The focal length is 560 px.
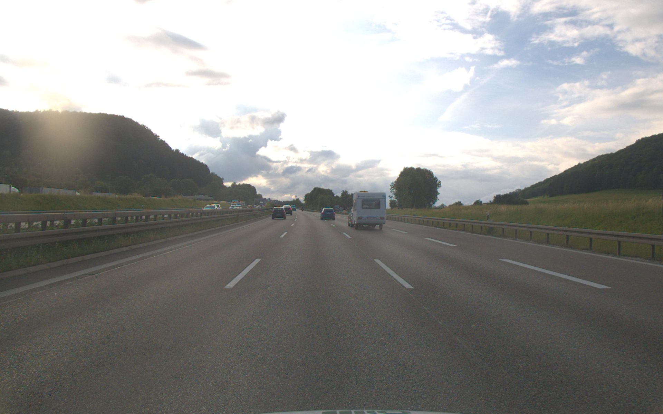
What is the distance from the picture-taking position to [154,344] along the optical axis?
6.19 m

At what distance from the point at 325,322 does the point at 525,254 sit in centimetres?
1239

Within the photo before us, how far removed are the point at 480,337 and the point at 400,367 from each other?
1624 mm

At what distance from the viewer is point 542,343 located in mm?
6307

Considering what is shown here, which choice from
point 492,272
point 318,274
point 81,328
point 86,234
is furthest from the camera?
point 86,234

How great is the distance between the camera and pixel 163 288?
405 inches

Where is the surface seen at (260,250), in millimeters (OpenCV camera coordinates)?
(-2602, 1533, 18908)

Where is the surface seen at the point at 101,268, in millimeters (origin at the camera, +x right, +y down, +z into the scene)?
(-5762, 1505, 13645)

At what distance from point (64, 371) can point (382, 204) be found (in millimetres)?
32642

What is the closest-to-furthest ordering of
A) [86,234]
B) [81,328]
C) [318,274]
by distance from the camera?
[81,328] < [318,274] < [86,234]

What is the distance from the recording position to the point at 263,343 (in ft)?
20.3

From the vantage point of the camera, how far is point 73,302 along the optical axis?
8881mm

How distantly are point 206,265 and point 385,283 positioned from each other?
17.9 feet

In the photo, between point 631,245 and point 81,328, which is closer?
point 81,328

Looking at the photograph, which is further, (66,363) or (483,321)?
(483,321)

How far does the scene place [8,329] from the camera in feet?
22.6

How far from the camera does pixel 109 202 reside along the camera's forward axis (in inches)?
3128

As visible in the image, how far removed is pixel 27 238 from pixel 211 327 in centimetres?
886

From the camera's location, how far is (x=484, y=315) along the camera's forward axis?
25.6 ft

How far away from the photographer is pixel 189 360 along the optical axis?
553cm

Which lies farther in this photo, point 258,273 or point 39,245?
point 39,245

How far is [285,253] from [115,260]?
5.26m

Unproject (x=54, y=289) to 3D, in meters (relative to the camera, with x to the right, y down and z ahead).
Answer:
(-5.14, 1.49, 10.15)
